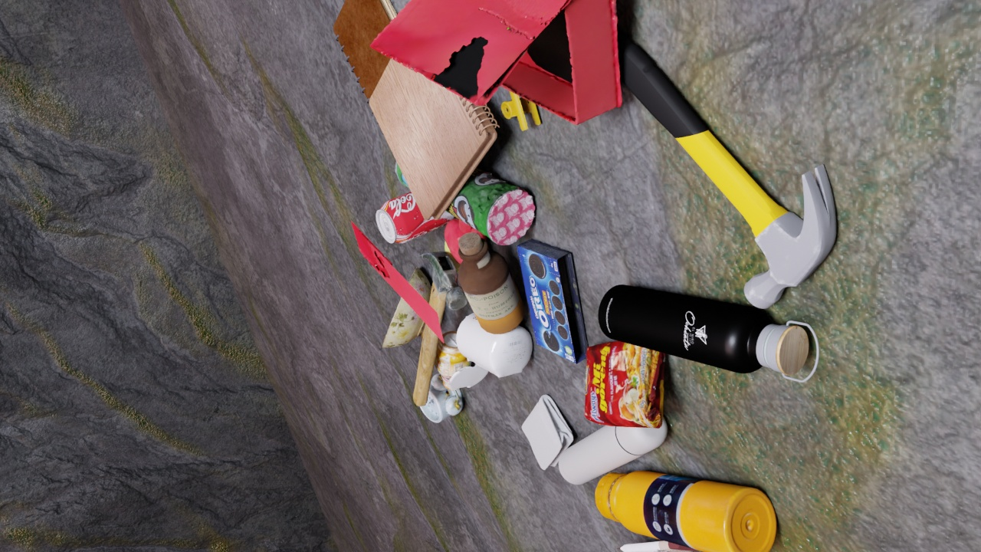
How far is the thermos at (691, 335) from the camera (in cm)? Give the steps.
Opposite edges: (598, 308), (809, 351)
True size across the line of sight ≈ 20.5 cm
Size in the image = sqrt((809 - 598)^2 + (351 - 308)^2) = 215 px
Focal length ≈ 700 px
Depth = focal length * true size / size in the image = 700 * 20.5 / 215 = 66.7 cm
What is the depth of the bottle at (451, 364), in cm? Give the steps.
Opposite edges: (450, 332), (455, 389)
True size across the line of sight ≈ 9.7 cm
Size in the image = sqrt((455 - 450)^2 + (389 - 332)^2) = 57 px
Depth = focal length * true size / size in the image = 700 * 9.7 / 57 = 119.1 cm
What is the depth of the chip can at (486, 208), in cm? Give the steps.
Opposite edges: (463, 185), (530, 228)
True size across the line of sight ≈ 10.3 cm
Size in the image = sqrt((530 - 463)^2 + (228 - 185)^2) = 80 px
Depth = focal length * true size / size in the image = 700 * 10.3 / 80 = 90.1 cm
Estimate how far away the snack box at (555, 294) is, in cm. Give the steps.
Opposite edges: (543, 242), (566, 359)
True size across the line of sight ≈ 15.1 cm
Size in the image = sqrt((566 - 543)^2 + (359 - 242)^2) = 119 px
Depth = focal length * true size / size in the image = 700 * 15.1 / 119 = 88.8 cm
